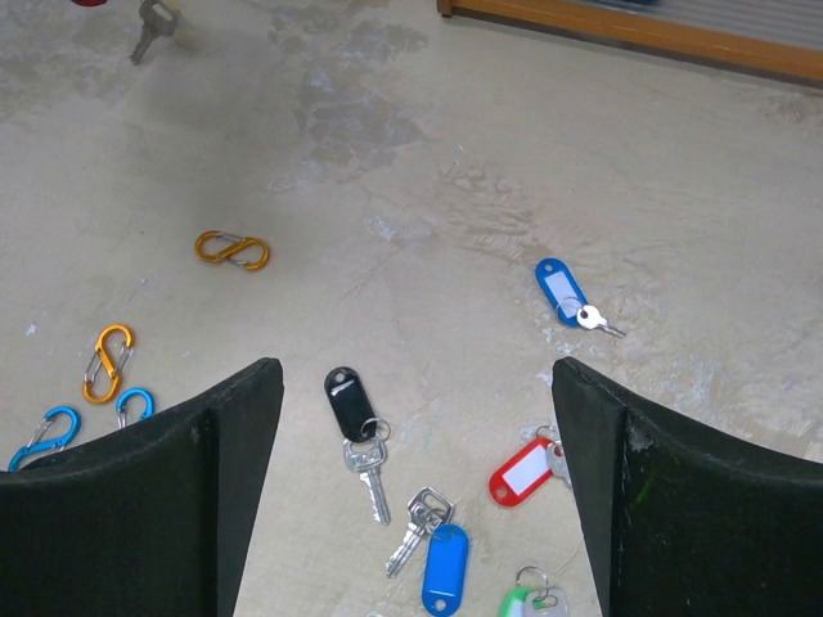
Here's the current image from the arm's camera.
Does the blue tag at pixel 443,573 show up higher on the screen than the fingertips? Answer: no
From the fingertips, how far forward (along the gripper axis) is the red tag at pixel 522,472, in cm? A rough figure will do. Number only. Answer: 3
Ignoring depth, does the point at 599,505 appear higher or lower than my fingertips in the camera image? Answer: lower
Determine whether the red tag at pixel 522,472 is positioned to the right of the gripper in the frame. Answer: yes
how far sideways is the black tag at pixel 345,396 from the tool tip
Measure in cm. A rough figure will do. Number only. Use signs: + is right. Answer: -4
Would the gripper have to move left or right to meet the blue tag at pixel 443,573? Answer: right
